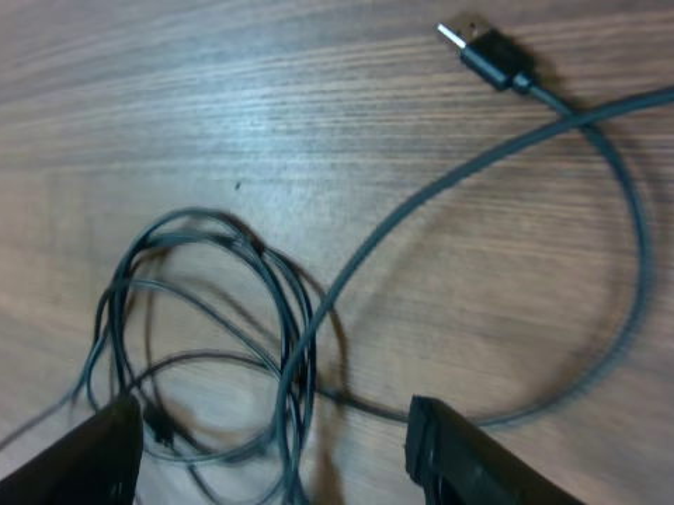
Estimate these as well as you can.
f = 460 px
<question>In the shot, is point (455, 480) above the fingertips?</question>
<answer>no</answer>
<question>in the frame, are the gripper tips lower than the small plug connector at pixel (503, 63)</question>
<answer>yes</answer>
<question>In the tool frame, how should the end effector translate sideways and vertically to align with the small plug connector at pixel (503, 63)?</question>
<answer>right 6.6 cm; up 6.6 cm</answer>
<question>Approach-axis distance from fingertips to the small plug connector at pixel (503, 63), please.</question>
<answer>about 7.5 cm</answer>
